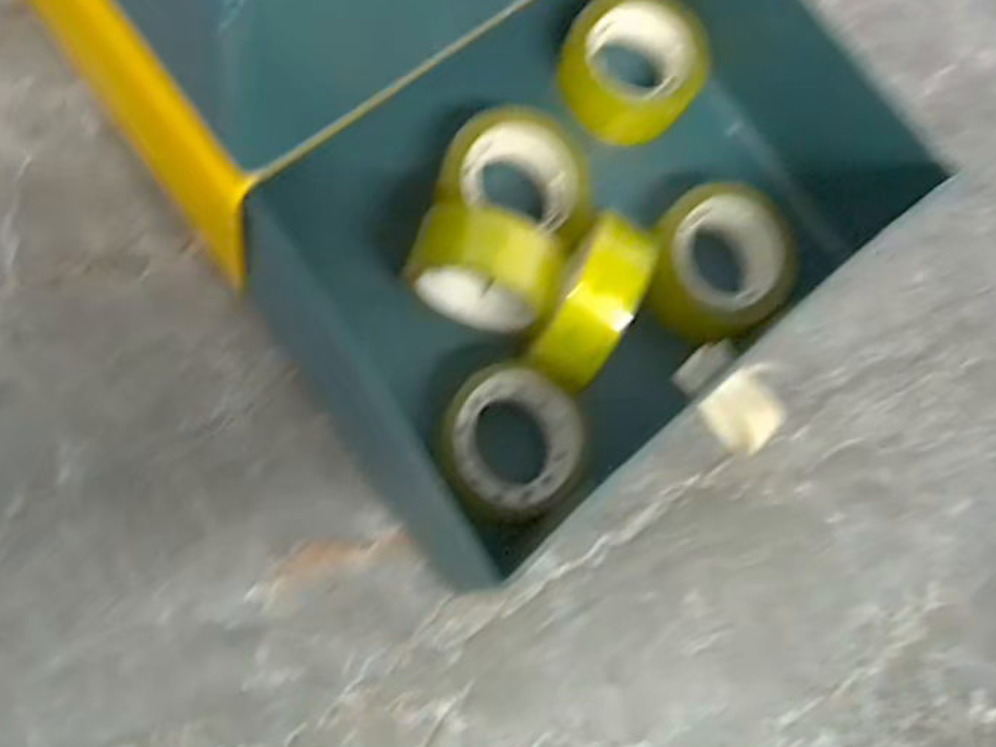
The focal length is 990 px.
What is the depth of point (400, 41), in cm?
22.8
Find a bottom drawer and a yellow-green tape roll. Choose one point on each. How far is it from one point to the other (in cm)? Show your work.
Bottom drawer: pixel (791, 125), depth ≈ 34.0 cm
Yellow-green tape roll: pixel (634, 21), depth ≈ 34.5 cm
Difference across the image ≈ 6.3 cm
Depth difference = 34.5 − 34.0 = 0.5 cm
Distance = √(difference across the image² + depth difference²) = √(6.3² + 0.5²) = 6.3 cm
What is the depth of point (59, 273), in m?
0.297
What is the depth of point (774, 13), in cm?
32.0
